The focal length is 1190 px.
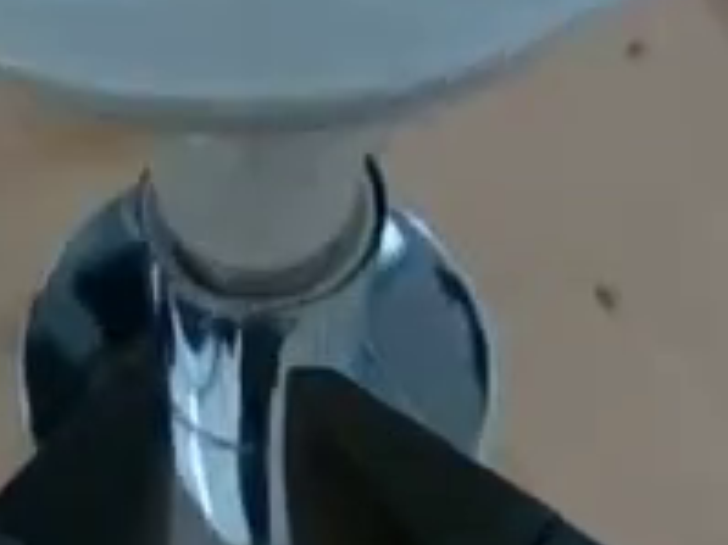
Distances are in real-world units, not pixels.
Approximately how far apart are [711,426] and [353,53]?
17.8 centimetres

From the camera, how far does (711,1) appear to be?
1.069ft

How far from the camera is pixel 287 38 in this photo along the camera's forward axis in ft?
0.37

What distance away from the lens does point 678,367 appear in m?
0.27

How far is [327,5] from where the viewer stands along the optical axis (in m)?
0.11

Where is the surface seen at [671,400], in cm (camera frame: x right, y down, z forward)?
(6.2, 2.6, 27.1)

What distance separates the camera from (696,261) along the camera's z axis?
28.8 centimetres

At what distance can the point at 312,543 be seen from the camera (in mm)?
94

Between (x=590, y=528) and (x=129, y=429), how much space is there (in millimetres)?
182

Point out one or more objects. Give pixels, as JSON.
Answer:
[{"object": "socket", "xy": [261, 352]}]

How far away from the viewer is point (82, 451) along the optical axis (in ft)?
0.27

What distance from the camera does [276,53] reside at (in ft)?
0.37

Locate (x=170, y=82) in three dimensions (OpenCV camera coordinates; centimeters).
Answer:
(-1.9, -1.8, 11.3)
